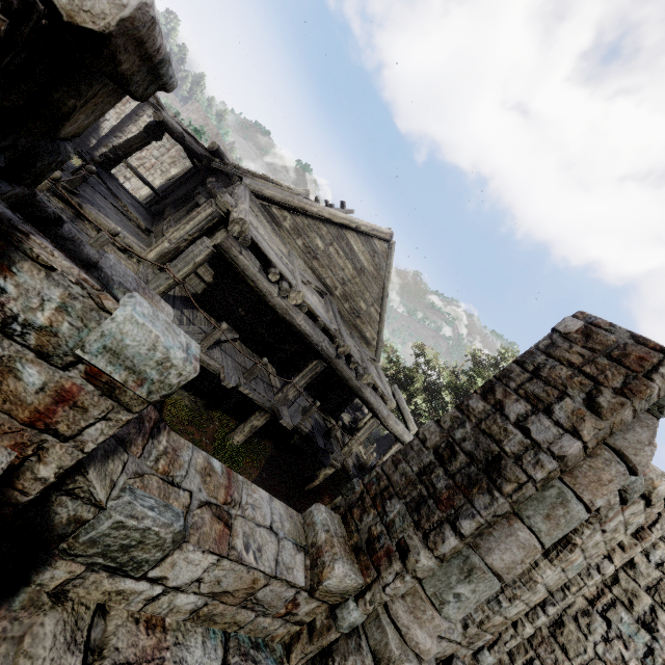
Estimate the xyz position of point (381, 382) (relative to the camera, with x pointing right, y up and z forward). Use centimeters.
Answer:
(197, -201, 1326)

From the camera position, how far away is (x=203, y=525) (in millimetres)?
2791

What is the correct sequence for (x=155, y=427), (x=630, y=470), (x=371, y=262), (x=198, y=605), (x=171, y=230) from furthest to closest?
(x=371, y=262) → (x=171, y=230) → (x=630, y=470) → (x=198, y=605) → (x=155, y=427)

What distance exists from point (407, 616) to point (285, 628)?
1360 mm

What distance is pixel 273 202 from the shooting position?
945 centimetres

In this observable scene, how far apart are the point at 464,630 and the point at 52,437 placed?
25.1ft

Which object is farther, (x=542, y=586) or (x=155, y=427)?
(x=542, y=586)

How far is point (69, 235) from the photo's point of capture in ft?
7.13

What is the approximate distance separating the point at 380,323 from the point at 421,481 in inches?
366

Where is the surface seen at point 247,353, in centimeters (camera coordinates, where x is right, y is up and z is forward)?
(-265, -67, 1040)

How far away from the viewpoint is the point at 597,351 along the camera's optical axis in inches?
158

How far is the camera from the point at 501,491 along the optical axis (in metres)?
3.61

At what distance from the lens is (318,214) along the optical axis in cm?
1003

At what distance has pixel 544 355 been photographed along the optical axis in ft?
14.3

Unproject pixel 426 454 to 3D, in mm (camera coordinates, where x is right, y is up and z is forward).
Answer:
(1231, -1598, 4352)

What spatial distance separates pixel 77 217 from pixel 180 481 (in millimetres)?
7183

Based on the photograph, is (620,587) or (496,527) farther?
(620,587)

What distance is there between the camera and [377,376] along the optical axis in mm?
13180

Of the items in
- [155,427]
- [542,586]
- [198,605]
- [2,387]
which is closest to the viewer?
[2,387]

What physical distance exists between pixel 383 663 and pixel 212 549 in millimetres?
2209

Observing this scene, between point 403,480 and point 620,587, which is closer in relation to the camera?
point 403,480

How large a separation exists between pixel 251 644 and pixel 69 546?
242 cm

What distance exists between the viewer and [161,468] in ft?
8.94
